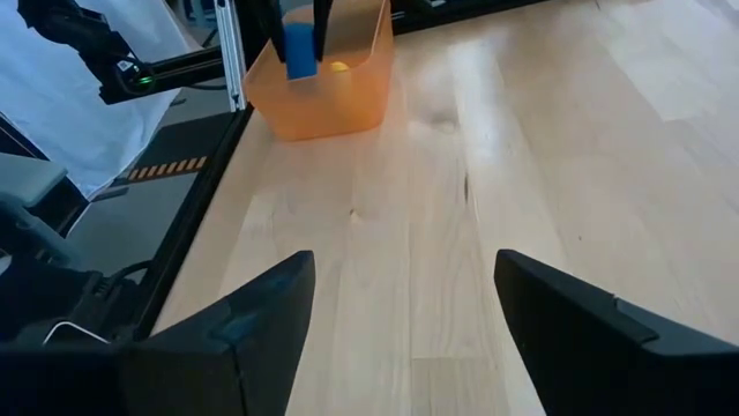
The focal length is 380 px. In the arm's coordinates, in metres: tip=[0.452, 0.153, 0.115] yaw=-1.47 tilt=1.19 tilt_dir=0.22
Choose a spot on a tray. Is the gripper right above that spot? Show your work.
Tray: at (329, 98)
Going straight down, the gripper lands at: (455, 411)
Error right in the picture ≈ -0.065 m
Error up in the picture ≈ 0.248 m
Picture right, in the arm's axes = (cos(yaw), sin(yaw)) = (cos(-1.47), sin(-1.47)) = (0.101, -0.995)
Picture up, in the arm's axes = (-sin(yaw), cos(yaw)) = (0.995, 0.101)
Move = error right × picture right + error up × picture up = -0.065 × (0.101, -0.995) + 0.248 × (0.995, 0.101) = (0.240, 0.090) m
New position = tip + move = (0.452, 0.153) + (0.240, 0.090) = (0.692, 0.243) m
Distance to move = √(0.240² + 0.090²) = 0.256 m
Lined up (within 0.02 m)? 0.256 ≥ 0.02, so no
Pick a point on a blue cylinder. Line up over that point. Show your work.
Blue cylinder: at (298, 49)
Going straight down, the gripper lands at: (455, 411)
Error right in the picture ≈ -0.082 m
Error up in the picture ≈ 0.275 m
Picture right, in the arm's axes = (cos(yaw), sin(yaw)) = (cos(-1.47), sin(-1.47)) = (0.101, -0.995)
Picture up, in the arm's axes = (-sin(yaw), cos(yaw)) = (0.995, 0.101)
Move = error right × picture right + error up × picture up = -0.082 × (0.101, -0.995) + 0.275 × (0.995, 0.101) = (0.265, 0.109) m
New position = tip + move = (0.452, 0.153) + (0.265, 0.109) = (0.717, 0.262) m
Distance to move = √(0.265² + 0.109²) = 0.287 m
Lined up before moving (within 0.02 m)? 0.287 ≥ 0.02, so no
